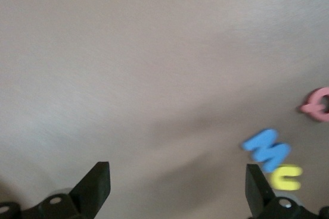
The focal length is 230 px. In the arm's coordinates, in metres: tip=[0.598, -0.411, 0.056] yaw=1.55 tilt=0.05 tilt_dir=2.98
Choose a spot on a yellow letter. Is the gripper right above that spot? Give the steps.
Yellow letter: at (285, 177)
Spot straight below the gripper: (181, 149)
Offset right in the image ≈ 0.102 m
Offset up in the image ≈ -0.030 m
Image right, in the arm's axes = (cos(yaw), sin(yaw)) = (cos(1.55), sin(1.55)) = (0.021, 1.000)
Image up, in the arm's axes = (-sin(yaw), cos(yaw)) = (-1.000, 0.021)
Move = offset right × image right + offset up × image up = 0.102 × (0.021, 1.000) + (-0.030) × (-1.000, 0.021) = (0.032, 0.101) m
Goal = tip + move = (0.598, -0.411) + (0.032, 0.101) = (0.630, -0.310) m
Distance to move = √(0.032² + 0.101²) = 0.106 m
Lined up (within 0.02 m)? 0.106 ≥ 0.02, so no
